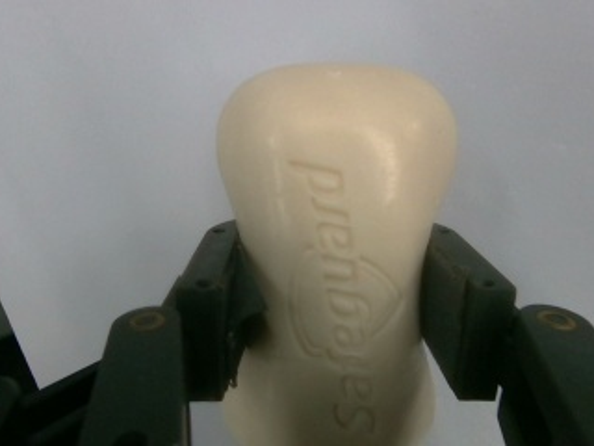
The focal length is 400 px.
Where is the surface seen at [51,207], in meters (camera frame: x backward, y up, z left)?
(-0.153, 0.006, 0.095)

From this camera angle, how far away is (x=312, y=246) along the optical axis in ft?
0.263

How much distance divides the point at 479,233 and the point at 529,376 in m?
0.097

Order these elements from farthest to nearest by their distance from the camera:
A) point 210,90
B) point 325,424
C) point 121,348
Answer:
point 210,90 → point 325,424 → point 121,348

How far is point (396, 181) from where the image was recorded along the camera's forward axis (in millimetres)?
79

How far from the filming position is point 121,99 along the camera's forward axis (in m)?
0.149

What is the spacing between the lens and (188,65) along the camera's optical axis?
148 mm

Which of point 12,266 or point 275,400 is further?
point 12,266

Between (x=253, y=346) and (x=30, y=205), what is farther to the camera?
(x=30, y=205)

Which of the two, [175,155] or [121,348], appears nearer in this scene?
[121,348]

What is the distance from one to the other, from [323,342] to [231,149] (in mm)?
44

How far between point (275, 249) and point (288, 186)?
13mm

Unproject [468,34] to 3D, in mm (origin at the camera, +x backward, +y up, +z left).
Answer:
(-146, 68, -62)

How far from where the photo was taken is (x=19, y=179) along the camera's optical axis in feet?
0.500

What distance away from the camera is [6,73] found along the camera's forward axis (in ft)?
0.488

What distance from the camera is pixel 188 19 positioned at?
0.146m

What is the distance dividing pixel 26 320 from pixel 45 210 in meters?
0.044

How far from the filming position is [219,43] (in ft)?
0.482

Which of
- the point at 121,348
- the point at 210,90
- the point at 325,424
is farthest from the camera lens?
the point at 210,90

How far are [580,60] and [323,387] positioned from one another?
0.149m

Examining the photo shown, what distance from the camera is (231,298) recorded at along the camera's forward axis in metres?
0.079

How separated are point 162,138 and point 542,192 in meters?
0.143

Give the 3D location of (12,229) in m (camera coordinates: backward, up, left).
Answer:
(-0.154, -0.003, 0.111)
